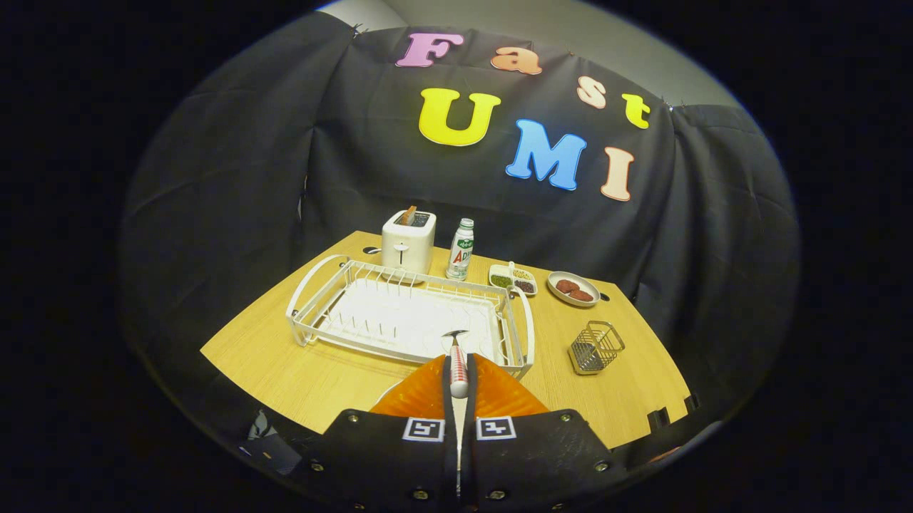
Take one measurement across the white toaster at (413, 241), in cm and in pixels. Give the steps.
Real span ≈ 13.0 cm
Opposite edges: (382, 237), (432, 244)
Span in pixels = √((432 − 382)² + (244 − 237)²) = 50 px
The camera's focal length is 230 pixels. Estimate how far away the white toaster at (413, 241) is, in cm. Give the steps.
Distance from the camera = focal length × real span ÷ span in pixels = 230 × 13.0 ÷ 50 = 59.8 cm
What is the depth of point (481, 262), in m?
0.83
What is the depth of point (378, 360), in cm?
37.3
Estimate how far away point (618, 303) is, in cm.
72.0
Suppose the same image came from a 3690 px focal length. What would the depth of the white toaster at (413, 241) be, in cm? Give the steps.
Distance from the camera = focal length × real span ÷ span in pixels = 3690 × 13.0 ÷ 50 = 959.4 cm
